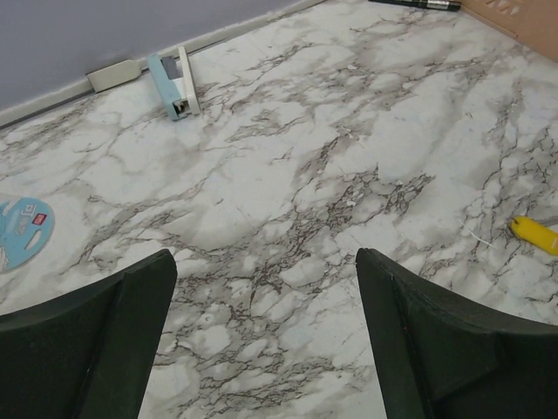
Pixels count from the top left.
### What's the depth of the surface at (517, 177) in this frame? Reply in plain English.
Around 0.338 metres.

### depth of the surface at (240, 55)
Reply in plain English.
Looks like 0.454 metres.

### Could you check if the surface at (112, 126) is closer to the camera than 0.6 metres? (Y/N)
Y.

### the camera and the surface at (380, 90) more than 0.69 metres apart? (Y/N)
N.

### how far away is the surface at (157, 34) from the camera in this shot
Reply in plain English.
Around 0.452 metres.

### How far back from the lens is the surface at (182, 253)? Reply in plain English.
Maybe 0.309 metres.

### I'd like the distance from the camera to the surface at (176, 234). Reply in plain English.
The camera is 0.319 metres from the surface at (176, 234).

